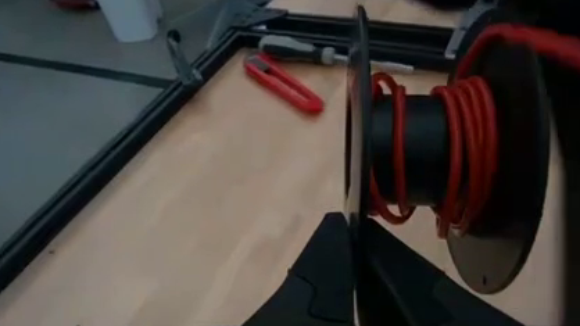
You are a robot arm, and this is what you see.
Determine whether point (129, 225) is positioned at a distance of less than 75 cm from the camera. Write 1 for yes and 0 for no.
1
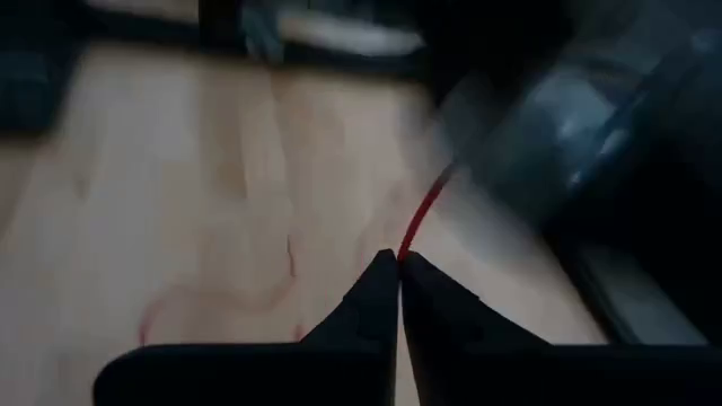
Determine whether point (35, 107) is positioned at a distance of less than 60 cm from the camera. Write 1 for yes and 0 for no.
1
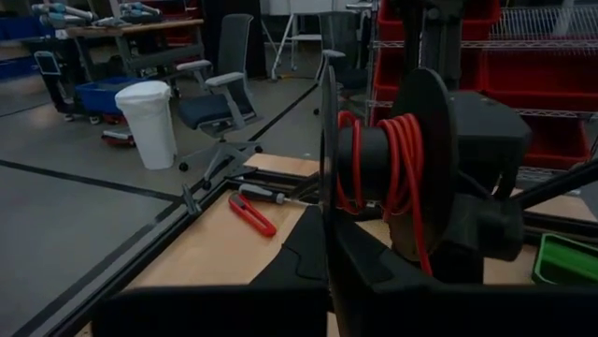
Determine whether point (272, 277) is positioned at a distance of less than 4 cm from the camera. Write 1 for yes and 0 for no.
0
